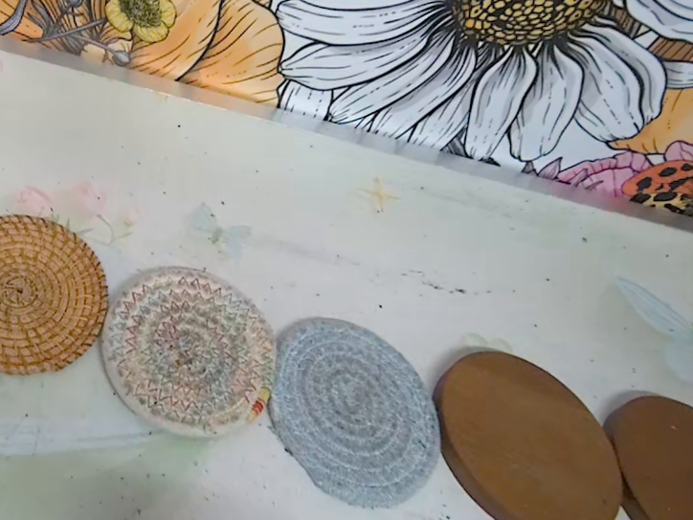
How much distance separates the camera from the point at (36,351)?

approx. 0.327 meters

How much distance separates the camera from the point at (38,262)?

approx. 0.361 meters

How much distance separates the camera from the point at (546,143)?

approx. 0.655 meters

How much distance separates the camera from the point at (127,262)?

approx. 0.398 meters

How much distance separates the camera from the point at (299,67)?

approx. 0.564 meters

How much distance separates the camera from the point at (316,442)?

approx. 0.380 meters

